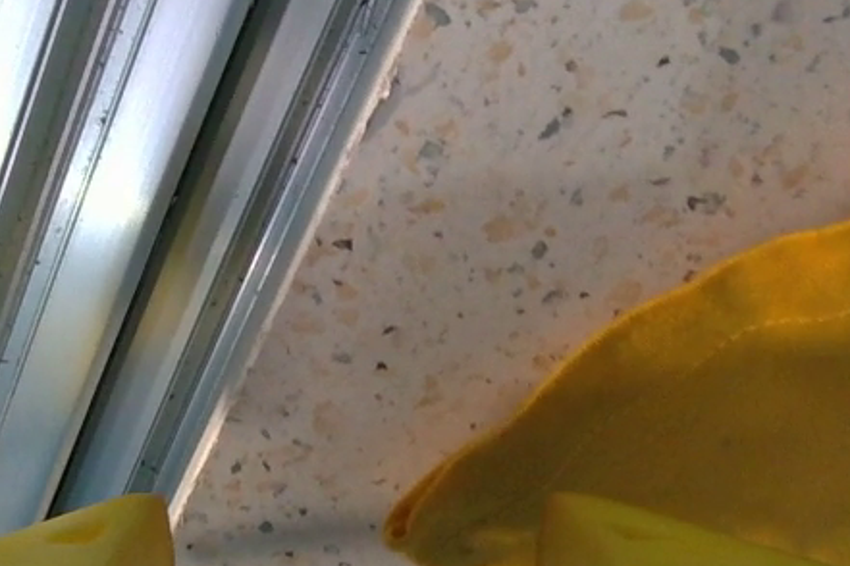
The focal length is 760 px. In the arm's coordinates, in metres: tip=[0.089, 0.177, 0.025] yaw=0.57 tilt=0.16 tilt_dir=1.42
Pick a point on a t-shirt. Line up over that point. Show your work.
T-shirt: at (725, 397)
Spot straight below the gripper: (340, 454)
Offset right in the image ≈ 0.056 m
Offset up in the image ≈ 0.006 m
Image right, in the arm's axes = (cos(yaw), sin(yaw)) = (cos(0.57), sin(0.57)) = (0.842, 0.540)
Image up, in the arm's axes = (-sin(yaw), cos(yaw)) = (-0.540, 0.842)
Move = offset right × image right + offset up × image up = 0.056 × (0.842, 0.540) + 0.006 × (-0.540, 0.842) = (0.044, 0.035) m
Goal = tip + move = (0.089, 0.177) + (0.044, 0.035) = (0.133, 0.212) m
Length of the move = √(0.044² + 0.035²) = 0.056 m
Already lined up (within 0.02 m)? 0.056 ≥ 0.02, so no
